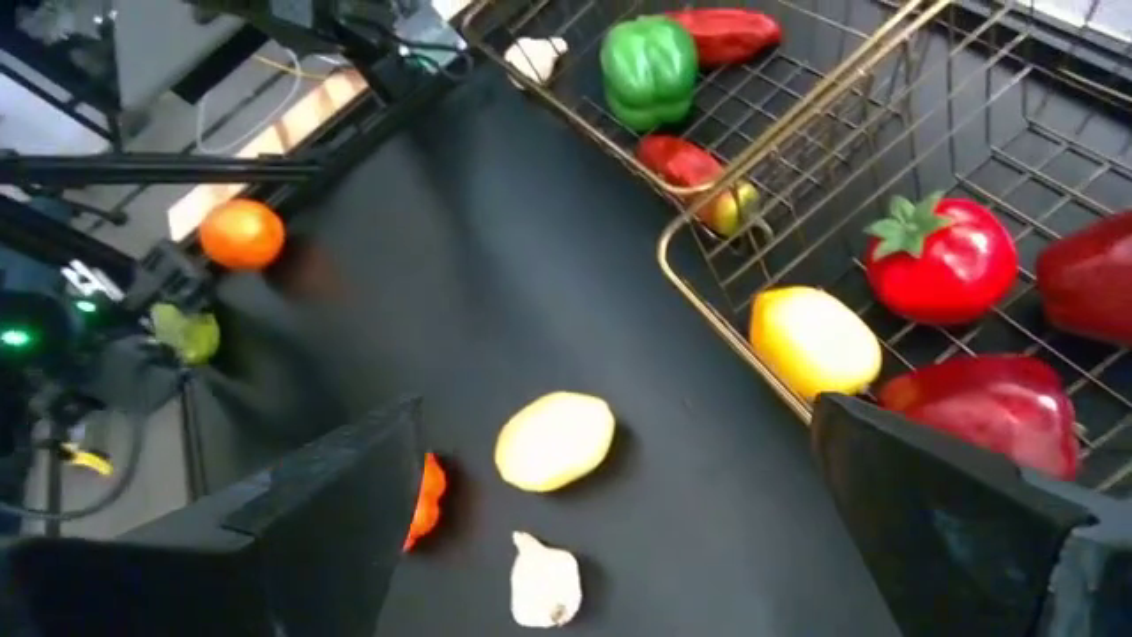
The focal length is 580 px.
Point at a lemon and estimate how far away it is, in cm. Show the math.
Location: (814, 342)
Edges: (760, 292), (862, 390)
Apparent span = √((862 − 760)² + (390 − 292)²) = 141 px
Actual span ≈ 7.6 cm
Depth = focal length × actual span / apparent span = 580 × 7.6 / 141 = 31.3 cm
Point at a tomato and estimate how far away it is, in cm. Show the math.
Location: (941, 257)
Edges: (937, 322), (946, 198)
Apparent span = √((946 − 937)² + (322 − 198)²) = 124 px
Actual span ≈ 6.6 cm
Depth = focal length × actual span / apparent span = 580 × 6.6 / 124 = 30.9 cm
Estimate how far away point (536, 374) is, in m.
0.44
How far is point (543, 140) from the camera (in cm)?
54.1
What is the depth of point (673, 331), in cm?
40.8
